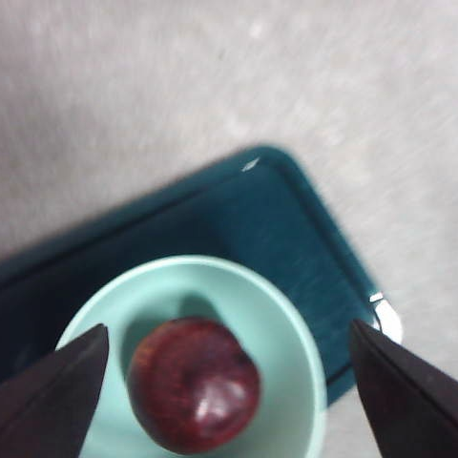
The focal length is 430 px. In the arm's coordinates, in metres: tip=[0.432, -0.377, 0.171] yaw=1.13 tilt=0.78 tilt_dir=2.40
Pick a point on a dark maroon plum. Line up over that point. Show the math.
Dark maroon plum: pixel (193, 385)
Going straight down, the gripper lands at: (182, 359)
Offset right in the image ≈ 0.004 m
Offset up in the image ≈ -0.011 m
Image right, in the arm's axes = (cos(yaw), sin(yaw)) = (cos(1.13), sin(1.13)) = (0.427, 0.904)
Image up, in the arm's axes = (-sin(yaw), cos(yaw)) = (-0.904, 0.427)
Move = offset right * image right + offset up * image up = 0.004 * (0.427, 0.904) + (-0.011) * (-0.904, 0.427) = (0.012, -0.001) m
Goal = tip + move = (0.432, -0.377) + (0.012, -0.001) = (0.444, -0.378) m
Length of the move = sqrt(0.012^2 + (-0.001)^2) = 0.012 m
Lined up before moving (within 0.02 m)? 0.012 < 0.02, so yes
